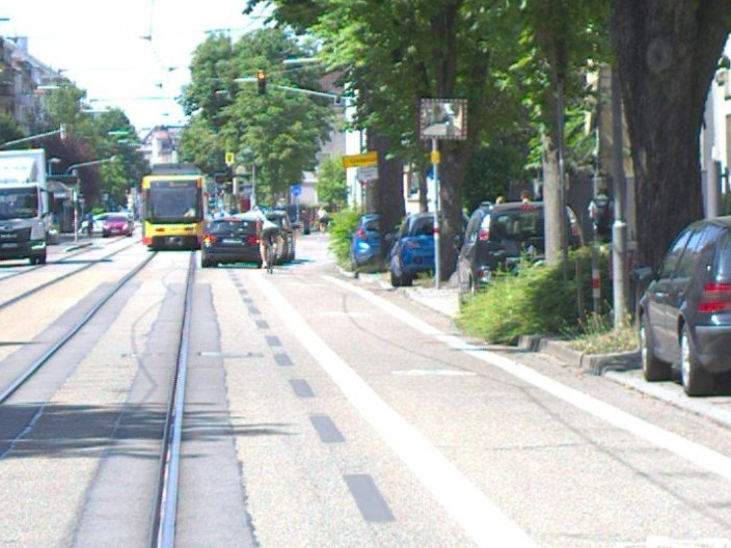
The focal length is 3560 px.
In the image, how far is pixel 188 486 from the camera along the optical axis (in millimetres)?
19347

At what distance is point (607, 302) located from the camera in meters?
41.7

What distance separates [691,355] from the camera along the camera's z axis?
31157 millimetres

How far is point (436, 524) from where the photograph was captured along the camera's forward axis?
1665cm

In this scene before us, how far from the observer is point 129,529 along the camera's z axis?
16666mm

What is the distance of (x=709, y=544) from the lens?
16.0 metres

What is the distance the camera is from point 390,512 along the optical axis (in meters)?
17.3

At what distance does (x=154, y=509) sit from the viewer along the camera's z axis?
17.8 meters
